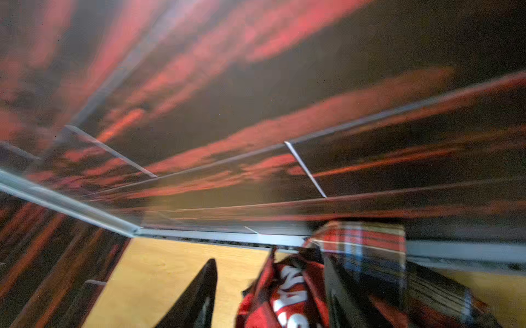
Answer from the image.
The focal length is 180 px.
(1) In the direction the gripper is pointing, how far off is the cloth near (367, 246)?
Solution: 9.5 cm forward.
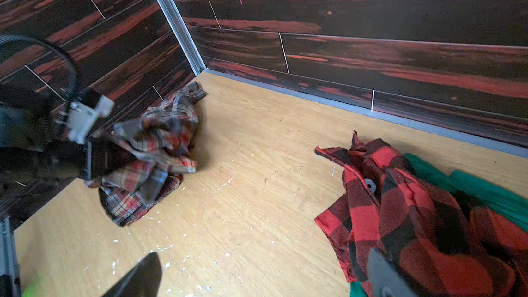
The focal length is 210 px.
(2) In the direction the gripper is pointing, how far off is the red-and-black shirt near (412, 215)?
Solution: 8.3 cm forward.
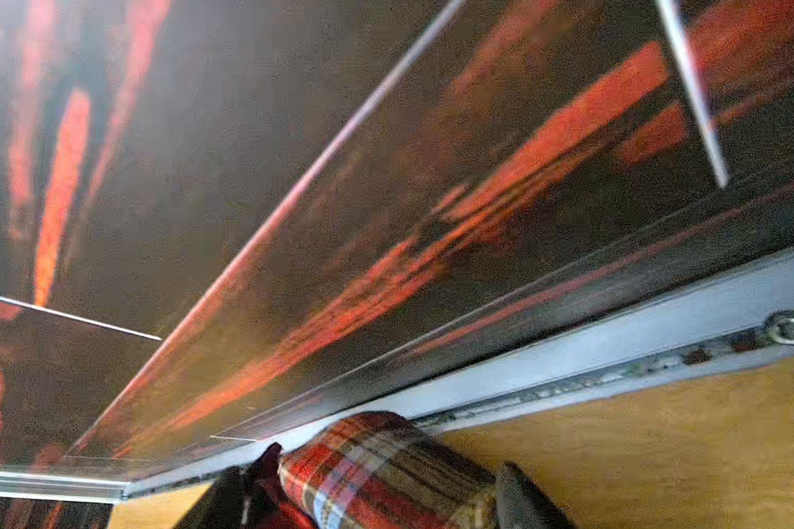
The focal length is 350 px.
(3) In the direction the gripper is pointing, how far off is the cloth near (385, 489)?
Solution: 2.8 cm forward.
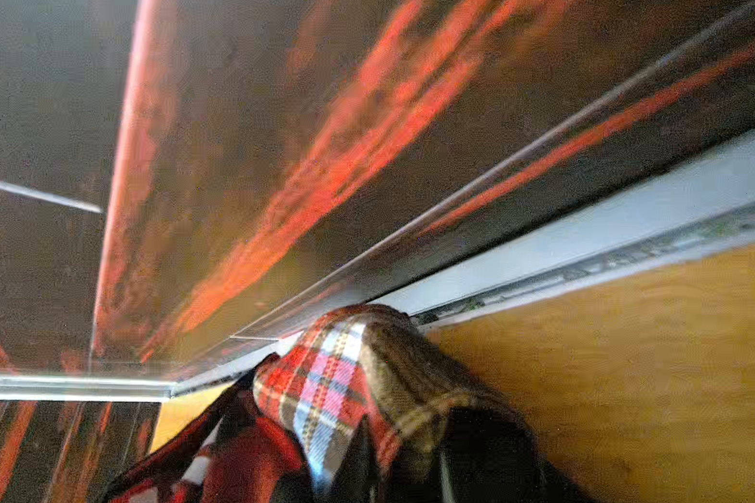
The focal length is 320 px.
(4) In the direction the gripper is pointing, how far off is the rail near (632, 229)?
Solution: 5.8 cm forward.
